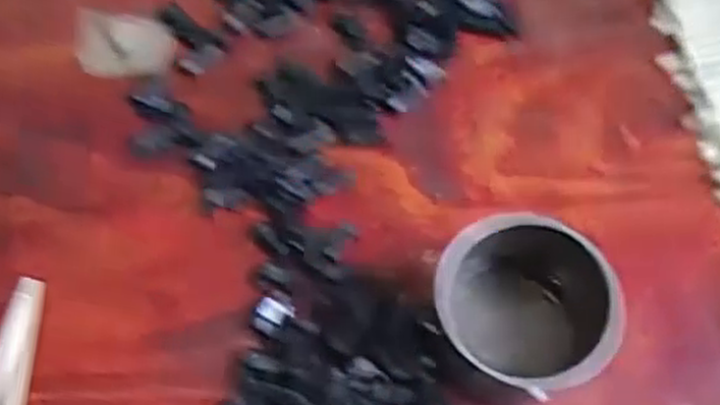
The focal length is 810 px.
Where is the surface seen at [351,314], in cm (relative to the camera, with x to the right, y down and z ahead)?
(-0.4, 5.6, 40.2)

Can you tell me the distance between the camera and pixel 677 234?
0.447m

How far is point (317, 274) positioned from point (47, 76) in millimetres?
215

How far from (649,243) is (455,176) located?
0.111 metres

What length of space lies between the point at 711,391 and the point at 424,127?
204mm

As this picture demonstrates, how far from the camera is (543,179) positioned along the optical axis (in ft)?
1.499

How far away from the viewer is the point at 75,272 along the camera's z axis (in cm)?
43.8

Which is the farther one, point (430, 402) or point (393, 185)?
point (393, 185)

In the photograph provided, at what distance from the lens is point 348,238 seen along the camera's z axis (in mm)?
435

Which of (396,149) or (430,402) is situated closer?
(430,402)

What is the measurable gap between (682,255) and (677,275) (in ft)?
0.039

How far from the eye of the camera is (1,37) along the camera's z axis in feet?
1.597

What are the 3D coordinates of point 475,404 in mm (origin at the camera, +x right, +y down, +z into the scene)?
(56, 99, 396)

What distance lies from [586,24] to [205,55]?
23.3 centimetres

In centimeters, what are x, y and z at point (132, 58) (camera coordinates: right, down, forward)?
(-13.8, -8.7, 49.1)

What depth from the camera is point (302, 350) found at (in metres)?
0.396

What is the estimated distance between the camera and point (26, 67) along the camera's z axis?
490mm

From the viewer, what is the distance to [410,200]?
0.450 metres

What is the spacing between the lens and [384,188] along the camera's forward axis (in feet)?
1.487

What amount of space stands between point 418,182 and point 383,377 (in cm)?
11.5
